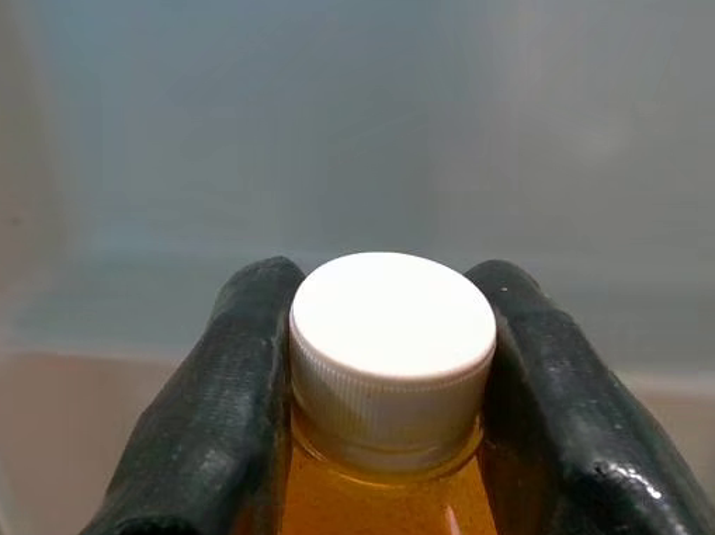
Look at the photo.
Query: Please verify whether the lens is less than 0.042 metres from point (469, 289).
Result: No.
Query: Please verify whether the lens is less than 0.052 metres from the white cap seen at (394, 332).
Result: No.
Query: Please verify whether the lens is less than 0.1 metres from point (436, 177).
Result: No.
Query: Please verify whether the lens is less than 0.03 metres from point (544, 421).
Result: No.
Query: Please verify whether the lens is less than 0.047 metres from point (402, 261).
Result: No.
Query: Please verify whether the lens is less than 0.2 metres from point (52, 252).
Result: No.
